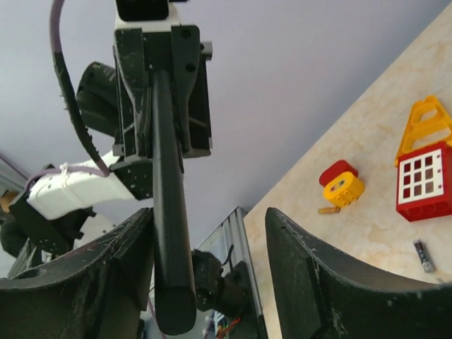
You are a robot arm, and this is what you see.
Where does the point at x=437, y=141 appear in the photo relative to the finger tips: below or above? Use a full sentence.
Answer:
In the photo, the point at x=437, y=141 is above the finger tips.
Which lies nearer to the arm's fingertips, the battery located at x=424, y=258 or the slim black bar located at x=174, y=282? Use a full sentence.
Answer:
From the fingertips, the nearer of the battery located at x=424, y=258 and the slim black bar located at x=174, y=282 is the slim black bar.
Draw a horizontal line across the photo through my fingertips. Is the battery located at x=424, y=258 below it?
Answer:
Yes.
